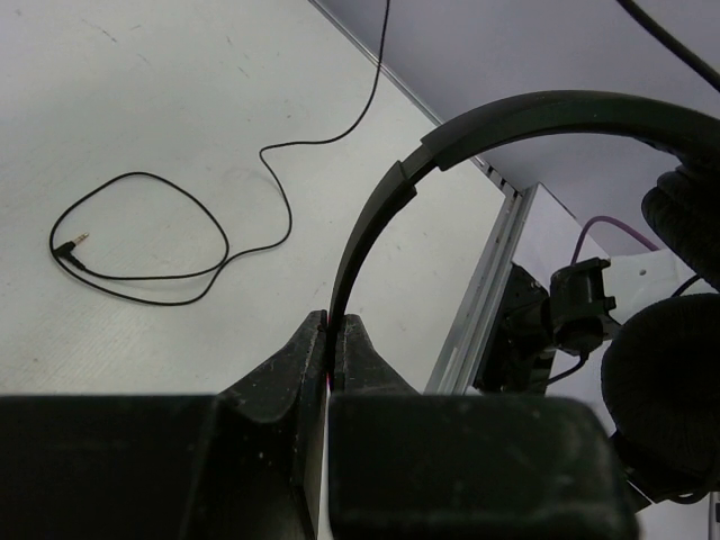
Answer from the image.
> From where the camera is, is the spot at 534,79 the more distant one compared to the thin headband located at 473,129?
yes
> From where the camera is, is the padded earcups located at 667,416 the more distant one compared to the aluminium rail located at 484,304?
no
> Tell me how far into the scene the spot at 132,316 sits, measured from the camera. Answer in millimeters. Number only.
346
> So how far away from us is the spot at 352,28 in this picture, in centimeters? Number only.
66.6
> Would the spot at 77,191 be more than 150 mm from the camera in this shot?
yes
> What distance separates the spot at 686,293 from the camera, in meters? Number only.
0.380
